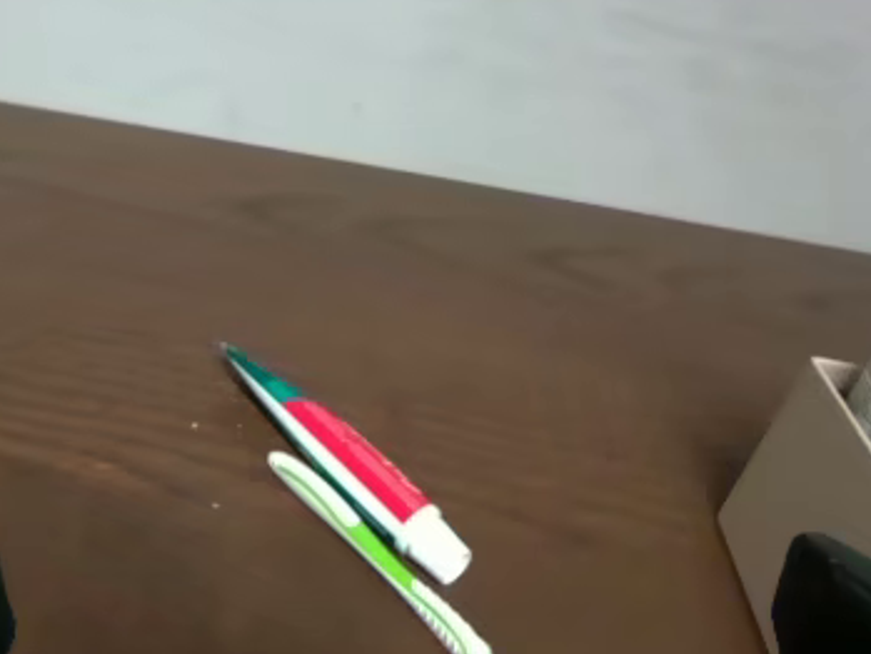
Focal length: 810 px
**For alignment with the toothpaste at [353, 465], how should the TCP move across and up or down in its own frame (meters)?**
0.008 m left and 0.131 m down

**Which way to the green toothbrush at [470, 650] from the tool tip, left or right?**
Right

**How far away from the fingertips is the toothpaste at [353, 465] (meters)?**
0.229 m

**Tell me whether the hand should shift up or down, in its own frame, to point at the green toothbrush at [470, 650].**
Down

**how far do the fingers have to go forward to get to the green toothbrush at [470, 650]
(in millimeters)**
122 mm

